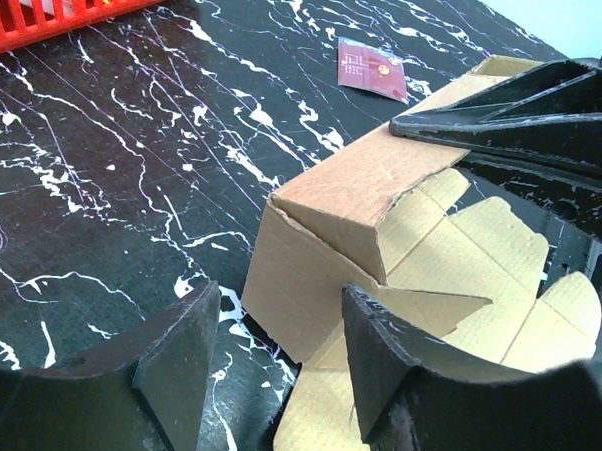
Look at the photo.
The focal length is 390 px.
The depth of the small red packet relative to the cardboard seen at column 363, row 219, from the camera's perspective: farther.
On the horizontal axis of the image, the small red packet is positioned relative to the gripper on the right.
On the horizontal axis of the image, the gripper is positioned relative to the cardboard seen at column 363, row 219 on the left.
